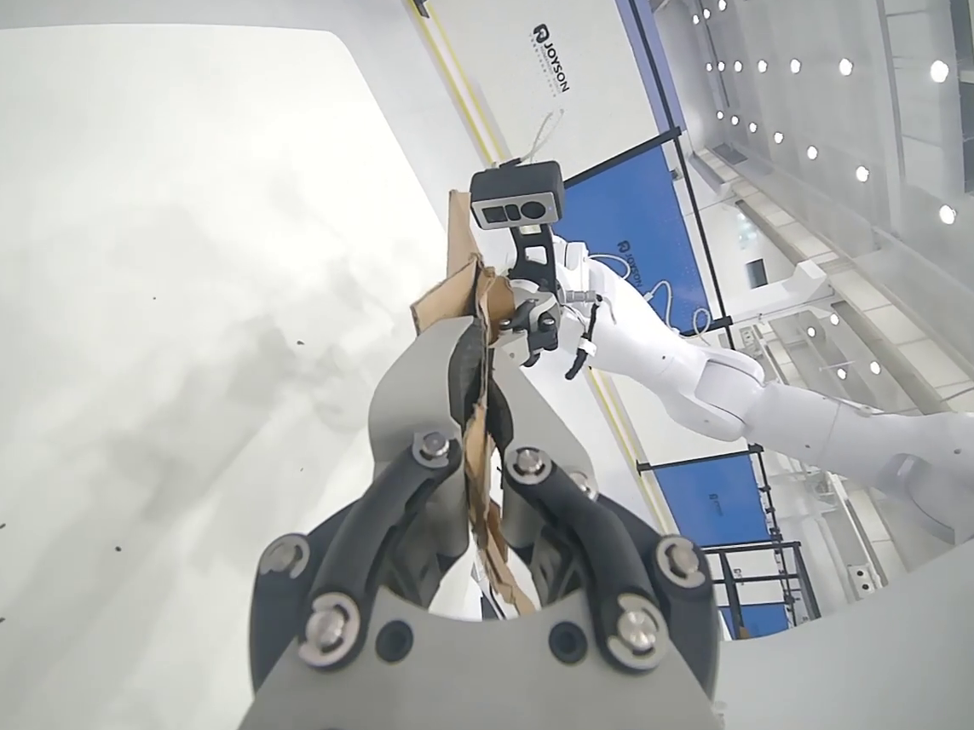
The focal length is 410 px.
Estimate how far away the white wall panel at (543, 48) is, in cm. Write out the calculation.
Real span ≈ 92.7 cm
Opposite edges: (472, 84), (618, 12)
Span in the image = √((618 − 472)² + (84 − 12)²) = 163 px
Distance = focal length × real span / span in the image = 410 × 92.7 / 163 = 233.2 cm
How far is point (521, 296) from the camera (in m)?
0.33
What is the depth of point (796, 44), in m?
4.54
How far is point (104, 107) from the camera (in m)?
0.24
